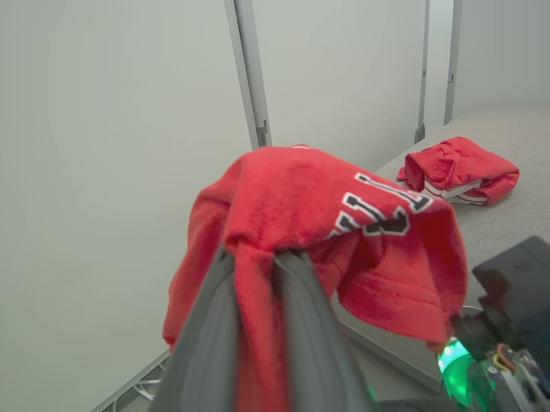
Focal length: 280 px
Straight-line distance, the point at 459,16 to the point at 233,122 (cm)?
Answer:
roughly 124.8 cm
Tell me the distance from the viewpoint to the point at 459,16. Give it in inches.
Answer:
It's roughly 47.3 in from the lens.
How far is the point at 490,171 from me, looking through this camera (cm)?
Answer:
I'd estimate 43.3 cm.
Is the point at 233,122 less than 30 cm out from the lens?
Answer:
no
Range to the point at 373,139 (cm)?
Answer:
Its depth is about 116.2 cm.
